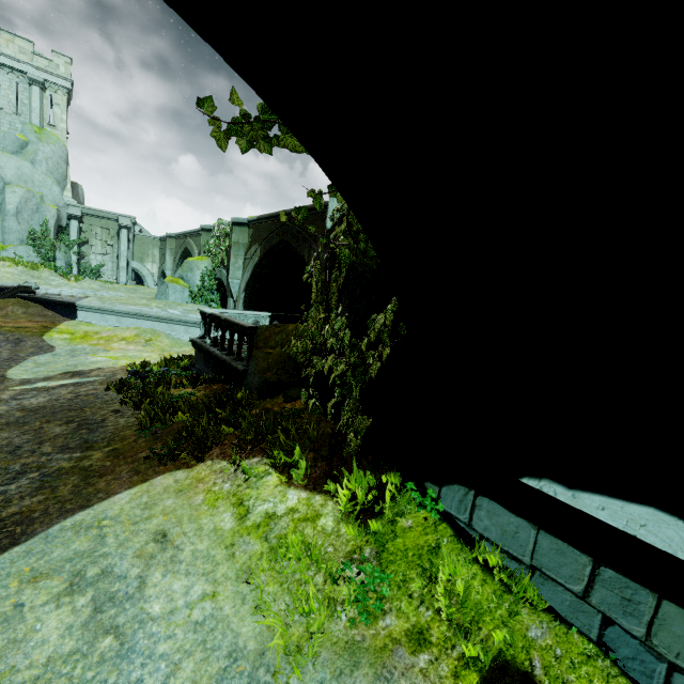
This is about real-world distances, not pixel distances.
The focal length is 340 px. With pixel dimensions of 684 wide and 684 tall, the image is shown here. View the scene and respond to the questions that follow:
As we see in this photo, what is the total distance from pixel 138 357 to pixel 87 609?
9944 mm

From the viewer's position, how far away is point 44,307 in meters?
15.5

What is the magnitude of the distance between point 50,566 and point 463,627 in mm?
4012

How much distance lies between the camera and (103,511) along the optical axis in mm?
4125

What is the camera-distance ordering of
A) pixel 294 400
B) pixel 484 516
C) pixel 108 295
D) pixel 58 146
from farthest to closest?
pixel 58 146, pixel 108 295, pixel 294 400, pixel 484 516

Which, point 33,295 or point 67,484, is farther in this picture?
point 33,295

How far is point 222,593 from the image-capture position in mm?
3379

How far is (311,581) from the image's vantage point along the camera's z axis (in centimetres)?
316

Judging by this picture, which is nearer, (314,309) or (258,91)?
(258,91)

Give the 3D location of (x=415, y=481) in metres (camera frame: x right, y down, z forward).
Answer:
(0.98, 1.87, 4.57)

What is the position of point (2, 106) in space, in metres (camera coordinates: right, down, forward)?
(-24.76, -17.19, 24.95)

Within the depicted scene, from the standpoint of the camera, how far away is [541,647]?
9.81 feet

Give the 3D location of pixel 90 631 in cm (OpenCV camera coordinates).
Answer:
(-219, 252, 298)

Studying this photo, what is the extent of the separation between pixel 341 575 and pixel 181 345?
12626mm

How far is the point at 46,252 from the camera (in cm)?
2575

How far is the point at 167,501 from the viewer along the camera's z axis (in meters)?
4.32

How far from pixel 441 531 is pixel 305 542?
1.59 m

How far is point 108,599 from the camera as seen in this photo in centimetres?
322

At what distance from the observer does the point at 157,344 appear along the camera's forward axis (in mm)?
13656

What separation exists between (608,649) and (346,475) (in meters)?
2.77

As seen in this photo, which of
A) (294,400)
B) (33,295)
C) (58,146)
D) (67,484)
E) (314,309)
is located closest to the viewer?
(67,484)

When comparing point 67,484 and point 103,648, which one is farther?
point 67,484

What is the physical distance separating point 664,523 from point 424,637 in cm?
222
